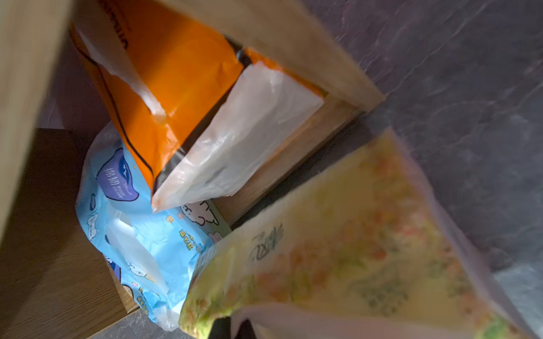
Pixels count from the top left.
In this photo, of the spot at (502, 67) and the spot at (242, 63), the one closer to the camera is the spot at (242, 63).
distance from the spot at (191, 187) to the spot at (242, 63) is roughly 6 centimetres
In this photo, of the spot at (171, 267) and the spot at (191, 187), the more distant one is the spot at (171, 267).
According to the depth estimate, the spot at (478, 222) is 15 centimetres from the camera.
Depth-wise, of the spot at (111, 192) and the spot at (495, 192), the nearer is the spot at (495, 192).
